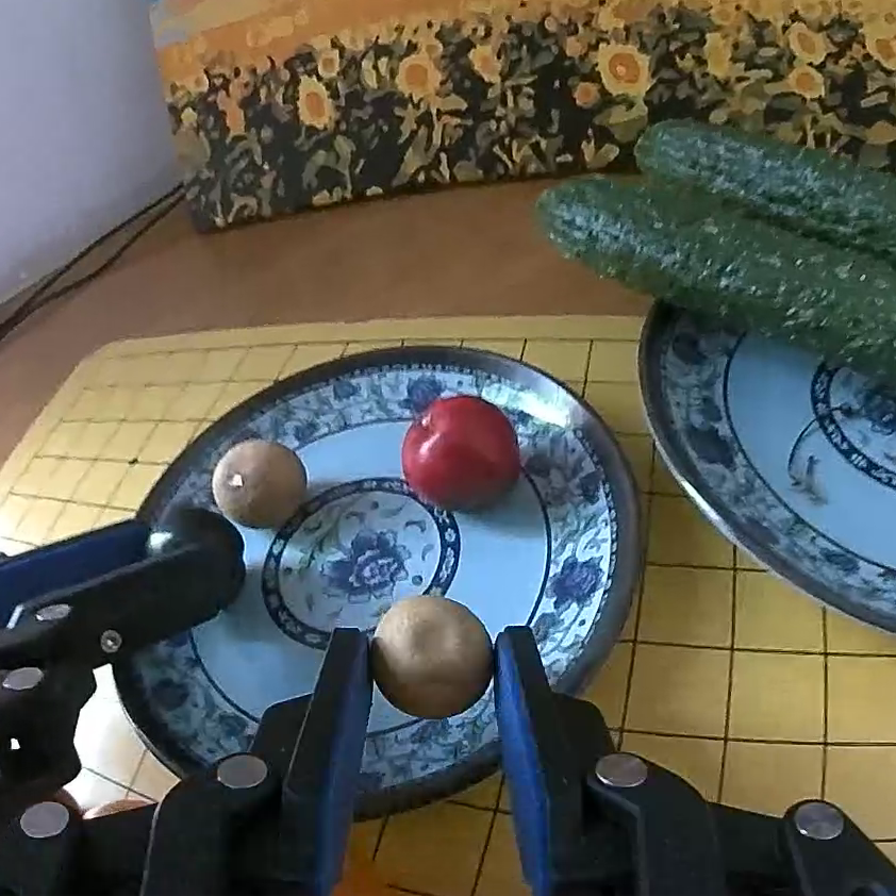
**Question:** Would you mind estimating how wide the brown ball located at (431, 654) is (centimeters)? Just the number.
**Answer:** 2.1

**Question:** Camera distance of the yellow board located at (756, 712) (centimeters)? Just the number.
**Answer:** 12.6

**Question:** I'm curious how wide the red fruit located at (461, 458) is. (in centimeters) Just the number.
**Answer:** 2.9

